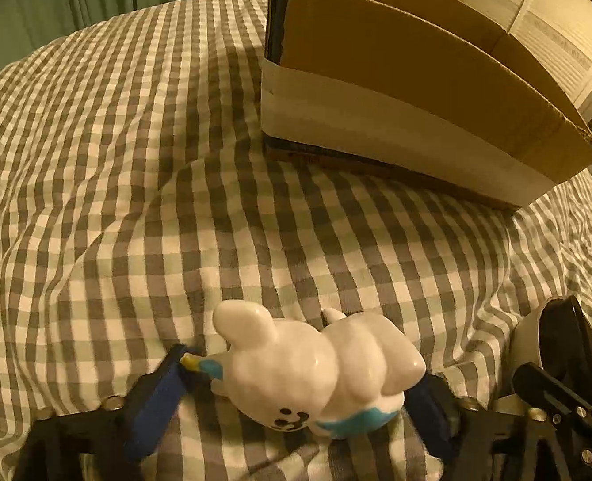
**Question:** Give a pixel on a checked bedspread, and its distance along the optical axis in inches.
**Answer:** (x=124, y=170), 5.9 inches

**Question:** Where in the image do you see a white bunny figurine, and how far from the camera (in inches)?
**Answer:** (x=319, y=374), 2.7 inches

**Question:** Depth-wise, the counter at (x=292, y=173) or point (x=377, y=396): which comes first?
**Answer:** no counter in this image

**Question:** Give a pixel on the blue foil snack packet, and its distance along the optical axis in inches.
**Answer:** not in view

